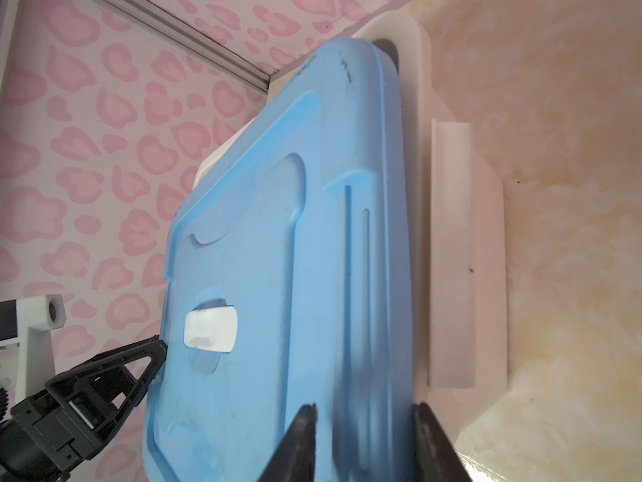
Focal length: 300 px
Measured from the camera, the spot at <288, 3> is 0.510 metres away.
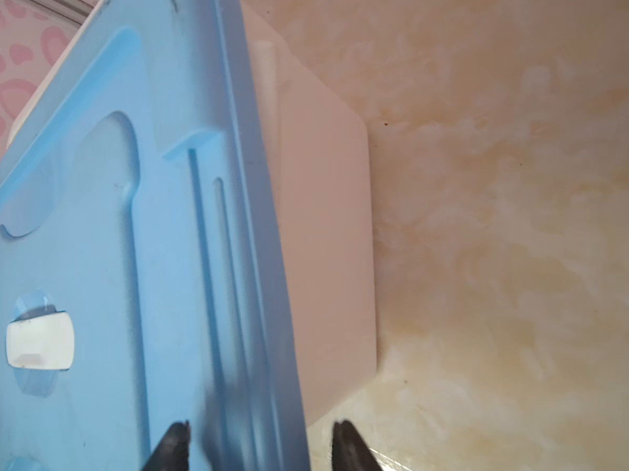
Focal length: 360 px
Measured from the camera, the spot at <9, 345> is 0.183 metres away.
